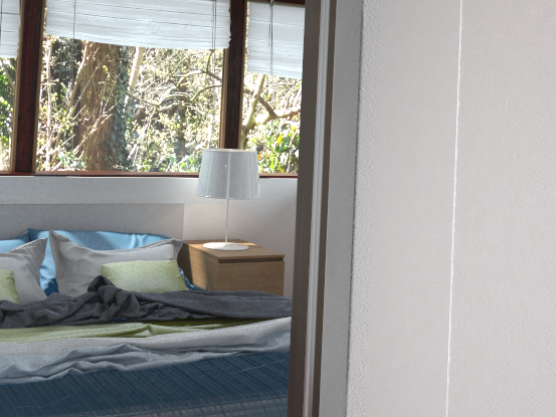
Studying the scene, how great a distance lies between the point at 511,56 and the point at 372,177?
1.08ft

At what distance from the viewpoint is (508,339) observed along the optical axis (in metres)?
1.09

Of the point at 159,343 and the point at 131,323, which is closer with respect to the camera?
the point at 159,343

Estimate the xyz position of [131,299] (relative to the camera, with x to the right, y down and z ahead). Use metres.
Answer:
(-0.66, 0.40, 4.02)

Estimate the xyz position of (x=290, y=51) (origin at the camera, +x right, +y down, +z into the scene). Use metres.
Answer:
(0.08, -1.07, 5.94)

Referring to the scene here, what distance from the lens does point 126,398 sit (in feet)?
10.7

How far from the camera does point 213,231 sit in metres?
5.72

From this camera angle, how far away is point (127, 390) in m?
3.35

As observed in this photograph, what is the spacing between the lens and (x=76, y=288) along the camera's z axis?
15.2 ft

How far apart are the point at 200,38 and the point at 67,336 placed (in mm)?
2490

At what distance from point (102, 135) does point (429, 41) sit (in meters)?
4.43

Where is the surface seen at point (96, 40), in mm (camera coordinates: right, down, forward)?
(-1122, -1027, 5290)

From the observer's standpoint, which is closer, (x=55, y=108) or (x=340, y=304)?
(x=340, y=304)

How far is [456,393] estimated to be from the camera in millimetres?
1176

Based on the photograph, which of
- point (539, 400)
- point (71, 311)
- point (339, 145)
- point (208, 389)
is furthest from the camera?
point (71, 311)

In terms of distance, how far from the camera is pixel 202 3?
560 cm

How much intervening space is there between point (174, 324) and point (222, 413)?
893 millimetres

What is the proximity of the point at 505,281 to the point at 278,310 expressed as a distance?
317 centimetres

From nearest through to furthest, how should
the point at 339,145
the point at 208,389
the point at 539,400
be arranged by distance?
1. the point at 539,400
2. the point at 339,145
3. the point at 208,389

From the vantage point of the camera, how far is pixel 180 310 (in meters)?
4.13

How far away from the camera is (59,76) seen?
5249 millimetres

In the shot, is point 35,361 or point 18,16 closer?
point 35,361

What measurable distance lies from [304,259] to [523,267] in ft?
1.35
